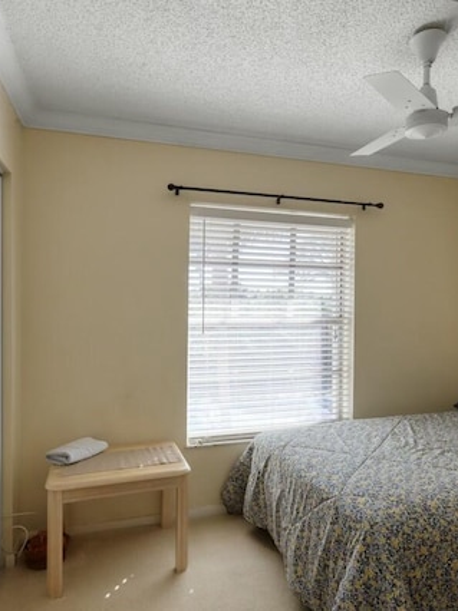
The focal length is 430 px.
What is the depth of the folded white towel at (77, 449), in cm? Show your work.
Opposite edges: (49, 462), (104, 440)
True span: about 33.7 cm
Span in the image = sqrt((104 - 49)^2 + (462 - 440)^2) = 59 px
Depth = focal length * true span / span in the image = 430 * 33.7 / 59 = 245.6 cm
